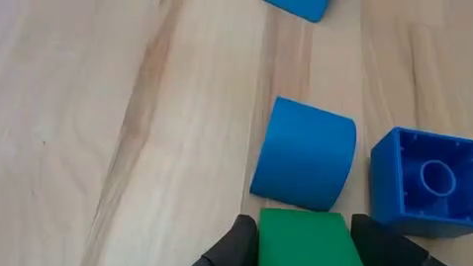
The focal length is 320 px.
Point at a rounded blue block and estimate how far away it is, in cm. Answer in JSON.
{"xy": [304, 154], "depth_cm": 10.1}
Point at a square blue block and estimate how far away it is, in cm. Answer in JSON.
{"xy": [432, 184], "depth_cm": 10.5}
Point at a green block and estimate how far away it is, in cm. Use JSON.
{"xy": [307, 252], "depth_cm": 8.9}
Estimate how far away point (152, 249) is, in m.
0.099
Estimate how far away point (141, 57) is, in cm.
12.1
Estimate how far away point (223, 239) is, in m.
0.084
